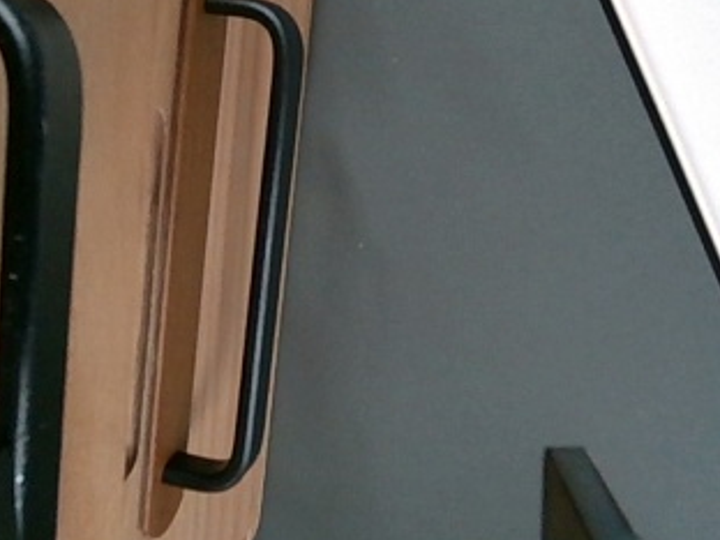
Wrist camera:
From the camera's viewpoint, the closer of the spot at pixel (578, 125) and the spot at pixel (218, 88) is the spot at pixel (218, 88).
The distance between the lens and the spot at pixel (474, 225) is 41.8 cm.
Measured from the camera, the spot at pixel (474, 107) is 40.4 cm away.
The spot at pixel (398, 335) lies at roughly 44.0 cm from the camera.
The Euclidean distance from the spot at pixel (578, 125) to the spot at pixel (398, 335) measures 13.2 cm.
